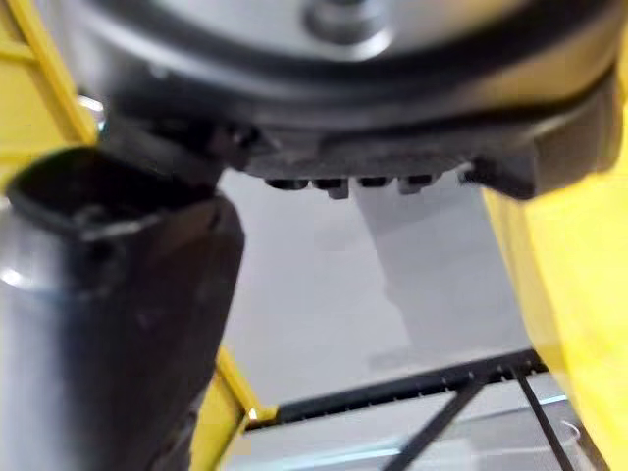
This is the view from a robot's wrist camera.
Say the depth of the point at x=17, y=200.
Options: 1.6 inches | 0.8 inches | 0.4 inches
1.6 inches
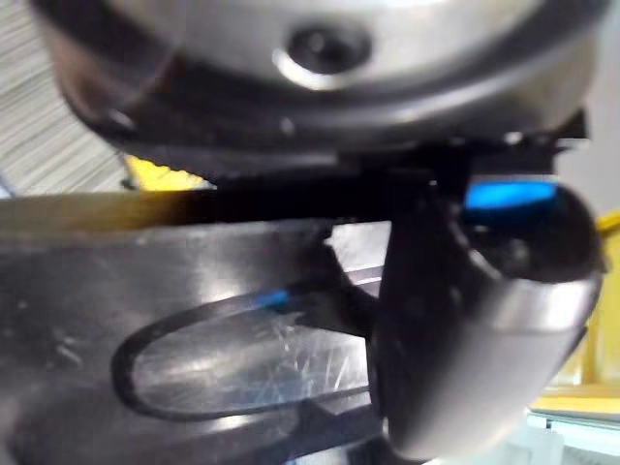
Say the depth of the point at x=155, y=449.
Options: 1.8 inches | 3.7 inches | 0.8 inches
3.7 inches
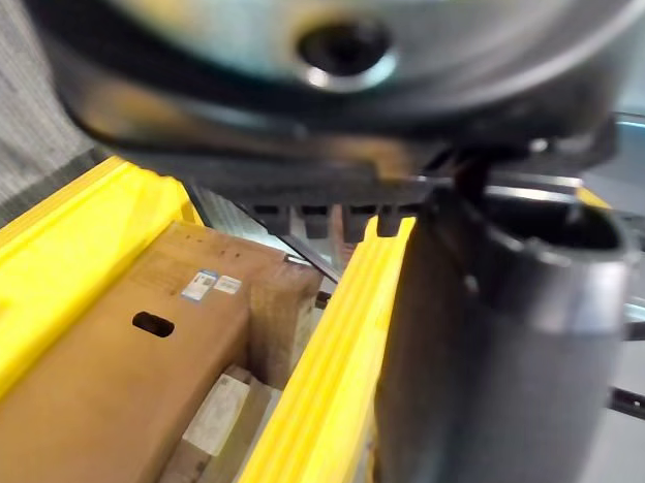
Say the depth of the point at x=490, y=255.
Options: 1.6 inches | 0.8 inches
1.6 inches
